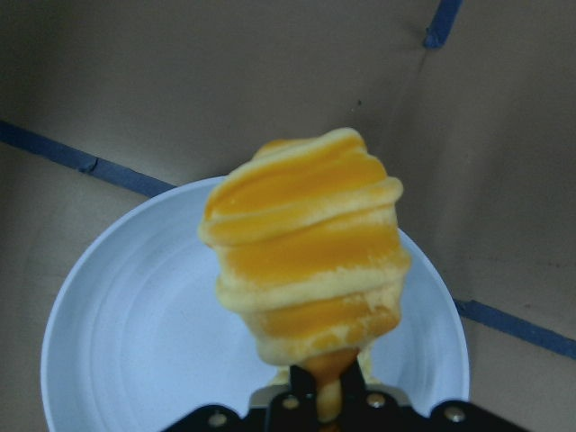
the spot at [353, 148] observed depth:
131 millimetres.
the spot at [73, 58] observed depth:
203 millimetres.
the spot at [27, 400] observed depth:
222 millimetres.
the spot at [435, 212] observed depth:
213 millimetres.
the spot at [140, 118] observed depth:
207 millimetres.
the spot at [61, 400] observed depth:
197 millimetres.
